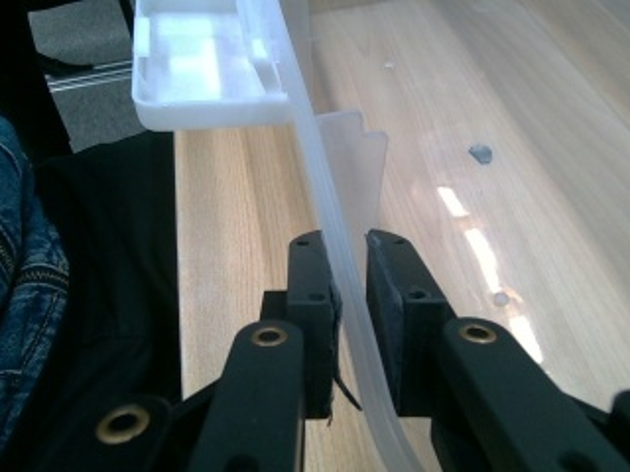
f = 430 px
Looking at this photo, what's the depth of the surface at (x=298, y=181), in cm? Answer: 22.0 cm from the camera.
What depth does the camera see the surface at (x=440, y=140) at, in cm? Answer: Depth: 23.0 cm.
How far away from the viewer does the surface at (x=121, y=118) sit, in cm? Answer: It's about 106.5 cm away.
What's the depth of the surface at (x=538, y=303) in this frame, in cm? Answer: Somewhere near 17.9 cm.
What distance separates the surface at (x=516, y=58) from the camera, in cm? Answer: Close to 26.3 cm.
